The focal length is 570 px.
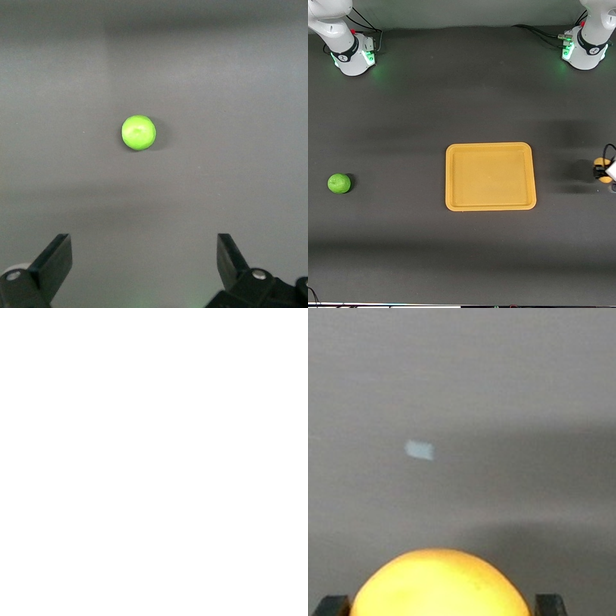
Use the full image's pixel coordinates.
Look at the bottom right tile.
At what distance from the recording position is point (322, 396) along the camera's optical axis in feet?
0.736

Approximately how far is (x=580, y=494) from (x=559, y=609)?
0.086 metres

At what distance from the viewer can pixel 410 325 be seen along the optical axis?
217 mm

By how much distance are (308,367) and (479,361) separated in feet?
0.218

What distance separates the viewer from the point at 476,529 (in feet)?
0.765

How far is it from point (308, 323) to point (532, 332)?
8.6cm

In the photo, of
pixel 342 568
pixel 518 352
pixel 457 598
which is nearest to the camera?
pixel 457 598

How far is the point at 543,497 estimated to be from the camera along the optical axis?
0.229 metres

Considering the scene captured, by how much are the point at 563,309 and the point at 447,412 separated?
59mm

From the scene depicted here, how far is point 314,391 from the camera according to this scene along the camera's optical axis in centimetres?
22.4

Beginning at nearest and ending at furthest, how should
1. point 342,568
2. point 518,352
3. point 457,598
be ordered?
point 457,598, point 518,352, point 342,568

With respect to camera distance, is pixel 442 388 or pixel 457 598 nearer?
pixel 457 598

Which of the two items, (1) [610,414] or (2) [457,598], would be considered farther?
(1) [610,414]

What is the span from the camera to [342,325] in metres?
0.218

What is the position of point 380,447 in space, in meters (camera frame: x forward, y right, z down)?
(0.227, -0.032, -0.006)

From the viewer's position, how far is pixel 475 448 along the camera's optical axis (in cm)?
22.6

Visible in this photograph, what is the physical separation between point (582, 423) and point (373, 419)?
8.2 cm

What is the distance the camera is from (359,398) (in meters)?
0.224

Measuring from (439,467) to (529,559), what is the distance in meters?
0.053

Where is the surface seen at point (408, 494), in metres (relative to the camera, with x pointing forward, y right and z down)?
(0.231, -0.021, 0.013)

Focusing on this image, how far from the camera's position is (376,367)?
0.221 metres

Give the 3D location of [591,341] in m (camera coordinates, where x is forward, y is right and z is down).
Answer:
(0.215, 0.049, -0.046)
